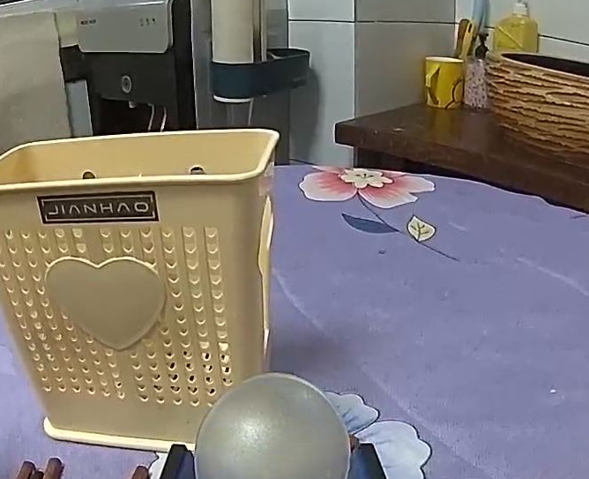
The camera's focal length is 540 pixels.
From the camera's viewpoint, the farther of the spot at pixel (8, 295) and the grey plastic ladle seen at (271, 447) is the spot at pixel (8, 295).
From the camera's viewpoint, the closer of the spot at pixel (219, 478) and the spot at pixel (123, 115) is the spot at pixel (219, 478).
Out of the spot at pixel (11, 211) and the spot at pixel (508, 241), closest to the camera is the spot at pixel (11, 211).
